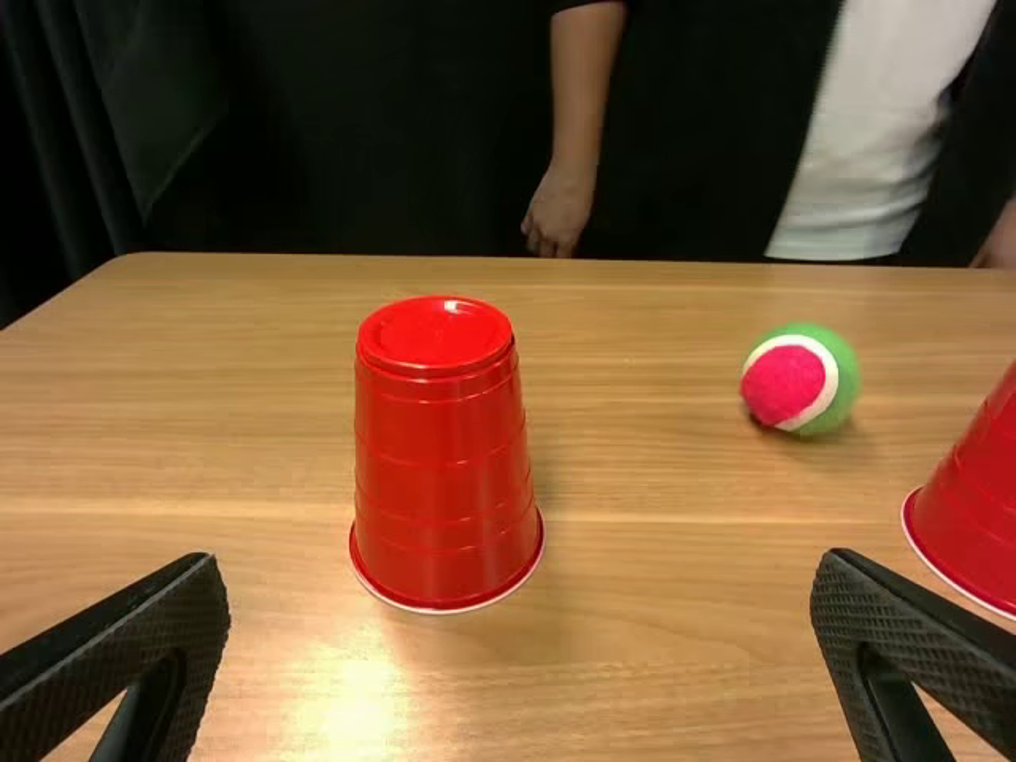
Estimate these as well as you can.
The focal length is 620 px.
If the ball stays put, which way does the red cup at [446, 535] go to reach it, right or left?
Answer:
right
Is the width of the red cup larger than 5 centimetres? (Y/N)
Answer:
Y
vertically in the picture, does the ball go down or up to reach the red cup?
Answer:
down
